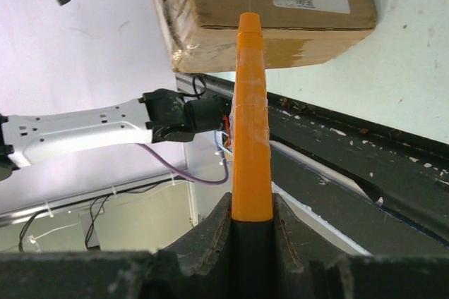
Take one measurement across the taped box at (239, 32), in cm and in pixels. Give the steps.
Real size ≈ 17.5 cm
Endpoints: (162, 32), (370, 32)
Size in the image = 370 - 162 = 208 px
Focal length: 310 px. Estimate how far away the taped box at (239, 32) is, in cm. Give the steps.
Distance from the camera = focal length * real size / size in the image = 310 * 17.5 / 208 = 26.1 cm
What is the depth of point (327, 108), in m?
0.343
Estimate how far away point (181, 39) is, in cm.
21.4
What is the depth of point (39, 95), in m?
0.689
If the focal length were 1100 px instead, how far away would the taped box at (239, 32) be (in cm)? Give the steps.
Distance from the camera = focal length * real size / size in the image = 1100 * 17.5 / 208 = 92.5 cm
